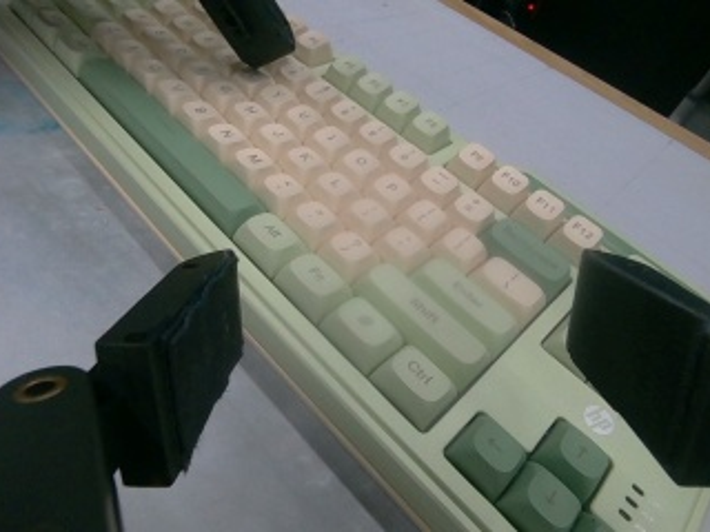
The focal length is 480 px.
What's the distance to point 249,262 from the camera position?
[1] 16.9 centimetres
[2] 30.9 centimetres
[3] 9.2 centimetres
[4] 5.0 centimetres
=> [1] 16.9 centimetres
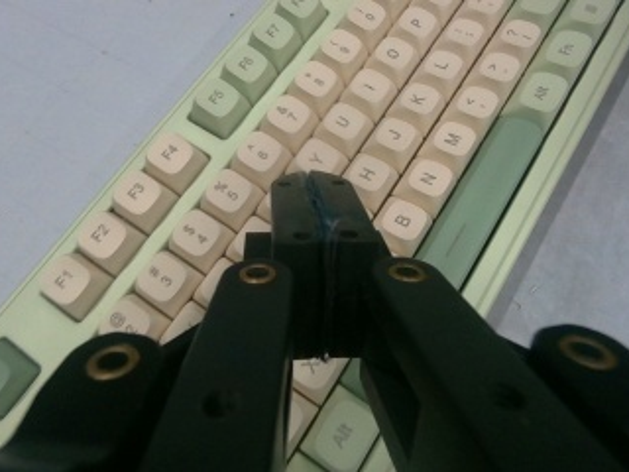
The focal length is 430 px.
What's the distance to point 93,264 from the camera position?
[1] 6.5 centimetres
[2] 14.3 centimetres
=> [2] 14.3 centimetres
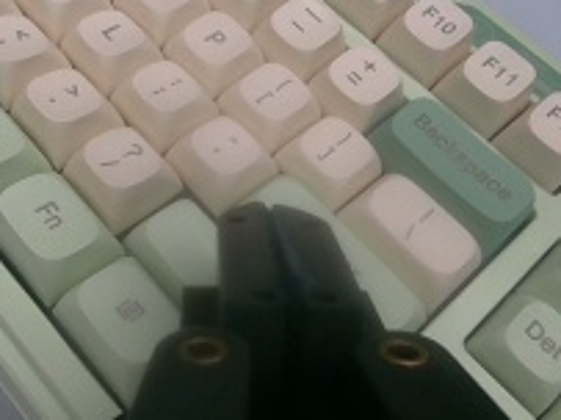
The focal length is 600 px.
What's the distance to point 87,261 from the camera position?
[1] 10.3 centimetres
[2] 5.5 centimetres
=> [1] 10.3 centimetres
